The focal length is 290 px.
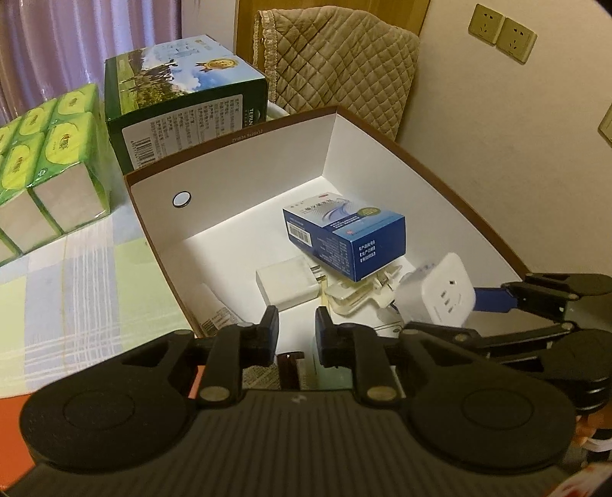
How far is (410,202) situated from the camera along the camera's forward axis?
28.9 cm

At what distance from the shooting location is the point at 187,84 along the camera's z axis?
0.28 m

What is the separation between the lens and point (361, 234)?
22.4 centimetres

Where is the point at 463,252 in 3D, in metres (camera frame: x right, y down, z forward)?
(0.166, 0.009, 0.255)

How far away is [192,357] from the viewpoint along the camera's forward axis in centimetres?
8.6

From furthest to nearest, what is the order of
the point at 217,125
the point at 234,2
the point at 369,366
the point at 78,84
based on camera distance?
1. the point at 78,84
2. the point at 234,2
3. the point at 217,125
4. the point at 369,366

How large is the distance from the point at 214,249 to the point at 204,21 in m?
0.69

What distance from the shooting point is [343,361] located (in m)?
0.10

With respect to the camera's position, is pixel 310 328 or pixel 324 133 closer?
pixel 310 328

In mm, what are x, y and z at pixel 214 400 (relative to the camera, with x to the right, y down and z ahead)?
(-20, 37, 58)

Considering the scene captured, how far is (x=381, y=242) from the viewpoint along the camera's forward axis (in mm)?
234

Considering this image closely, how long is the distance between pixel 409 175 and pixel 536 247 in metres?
0.55

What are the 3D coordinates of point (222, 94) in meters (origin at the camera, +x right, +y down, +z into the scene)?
(-0.090, -0.175, 0.295)

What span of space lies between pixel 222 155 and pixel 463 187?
679mm

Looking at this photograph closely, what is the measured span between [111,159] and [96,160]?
5.2 centimetres

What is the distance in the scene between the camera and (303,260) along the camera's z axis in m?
0.28

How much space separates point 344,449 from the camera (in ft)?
0.14

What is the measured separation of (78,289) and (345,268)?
0.957 feet

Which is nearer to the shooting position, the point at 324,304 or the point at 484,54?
the point at 324,304

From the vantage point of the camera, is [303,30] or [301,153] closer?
[301,153]

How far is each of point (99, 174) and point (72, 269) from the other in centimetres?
11.9

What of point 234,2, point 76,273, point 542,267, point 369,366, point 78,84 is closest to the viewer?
point 369,366

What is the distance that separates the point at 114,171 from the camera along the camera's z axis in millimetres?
328
